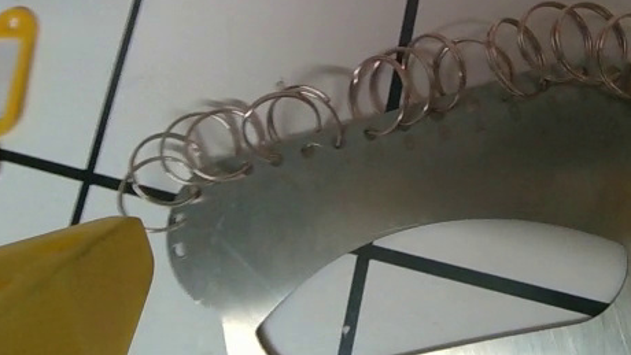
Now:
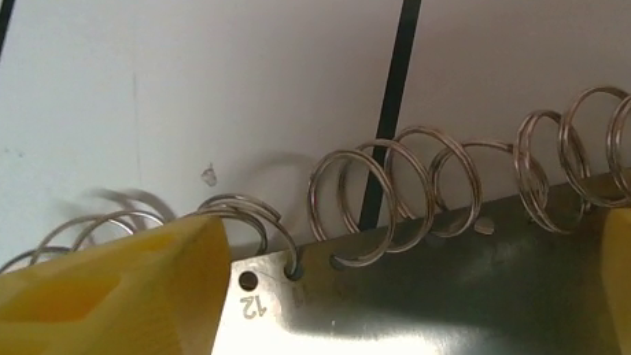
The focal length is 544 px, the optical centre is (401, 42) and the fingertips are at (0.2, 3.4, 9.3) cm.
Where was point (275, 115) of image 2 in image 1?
[325, 39]
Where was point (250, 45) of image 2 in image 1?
out of view
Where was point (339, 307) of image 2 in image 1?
[369, 166]
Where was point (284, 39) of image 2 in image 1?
out of view
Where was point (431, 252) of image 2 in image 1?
[433, 122]
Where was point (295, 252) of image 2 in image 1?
[340, 129]
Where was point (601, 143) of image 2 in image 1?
[548, 41]
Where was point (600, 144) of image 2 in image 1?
[548, 42]
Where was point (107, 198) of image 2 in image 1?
[210, 105]
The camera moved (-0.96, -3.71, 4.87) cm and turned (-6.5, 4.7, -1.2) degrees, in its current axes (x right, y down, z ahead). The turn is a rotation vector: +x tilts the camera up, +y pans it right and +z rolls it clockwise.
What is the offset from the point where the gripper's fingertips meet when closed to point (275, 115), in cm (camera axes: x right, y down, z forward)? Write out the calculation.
In image 1: (325, 39)
Lens distortion: small
Corrected for the turn = (325, 39) rotated by (6.5, -4.7, 1.2) degrees = (279, -26)
Disparity in y = -26 − 115 = -141 px
Pixels from centre = -26 − 42 = -68 px
Depth = (focal length × move down − pixels from centre × move ahead) ÷ disparity = (544 × (-3.71) − (-68) × 4.87) ÷ (-141) = (-2018.24 − (-331.16)) ÷ (-141) = -1687.08 ÷ (-141) = 12.0 cm
Right of the camera = (x − centre x) × depth ÷ focal length = (275 − 401) × 12.0 ÷ 544 = -2.8 cm
Down from the camera = (y − centre y) × depth ÷ focal length = (115 − 42) × 12.0 ÷ 544 = 1.6 cm
From the fingertips = (right, down, depth) − fingertips = (-2.8, 1.6, 12.0) − (0.2, 3.4, 9.3) = (-3.0, -1.8, 2.7) cm
Between the fingers? no
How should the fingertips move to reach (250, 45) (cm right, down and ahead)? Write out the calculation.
In image 1: out of view, so can't triangulate
Depth ≈ 12.3 cm
Right of the camera = (x − centre x) × depth ÷ focal length = (250 − 401) × 12.3 ÷ 544 = -3.4 cm
Down from the camera = (y − centre y) × depth ÷ focal length = (45 − 42) × 12.3 ÷ 544 = 0.1 cm
From the fingertips = (right, down, depth) − fingertips = (-3.4, 0.1, 12.3) − (0.2, 3.4, 9.3) = (-3.6, -3.3, 3.0) cm
Between the fingers? no
